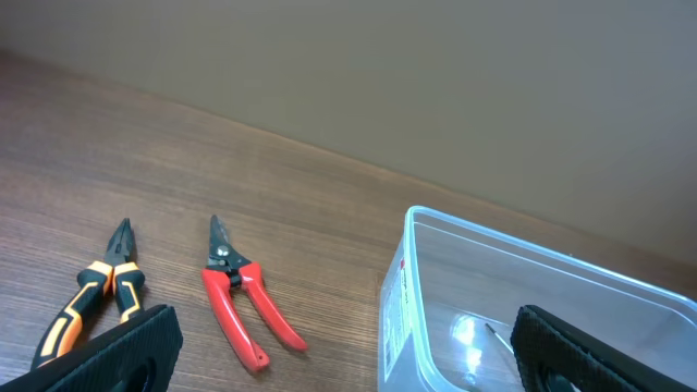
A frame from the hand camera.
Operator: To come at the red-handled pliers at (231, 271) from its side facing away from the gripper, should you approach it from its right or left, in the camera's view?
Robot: left
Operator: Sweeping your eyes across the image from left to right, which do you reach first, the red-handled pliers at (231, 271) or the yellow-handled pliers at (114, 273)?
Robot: the yellow-handled pliers
